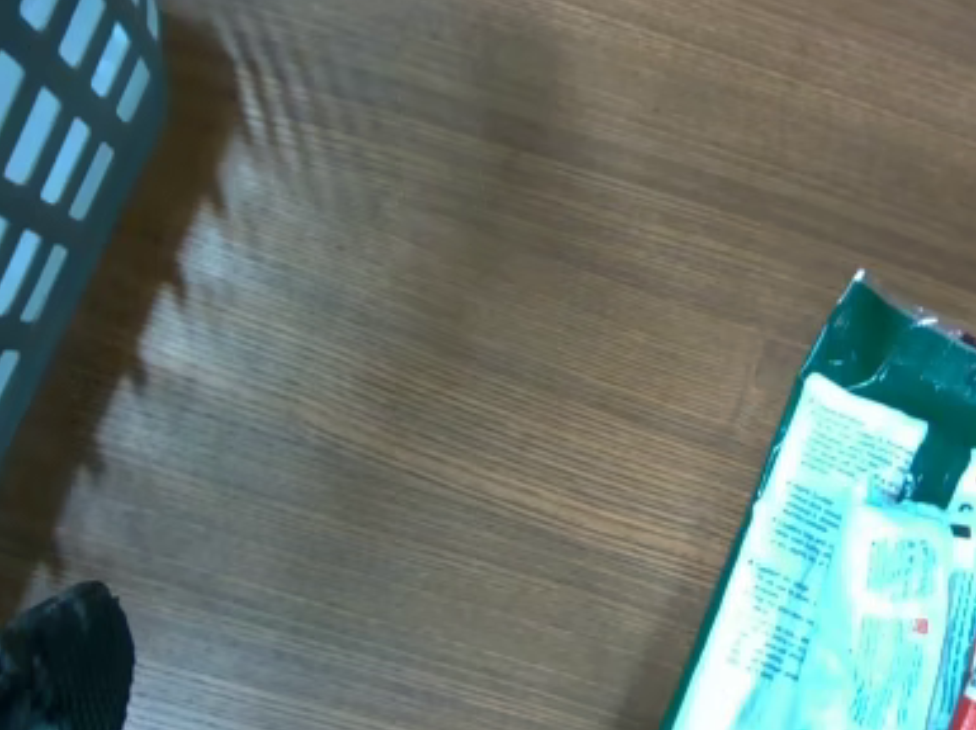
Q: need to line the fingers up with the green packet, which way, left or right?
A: right
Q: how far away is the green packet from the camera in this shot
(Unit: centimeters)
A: 32.4
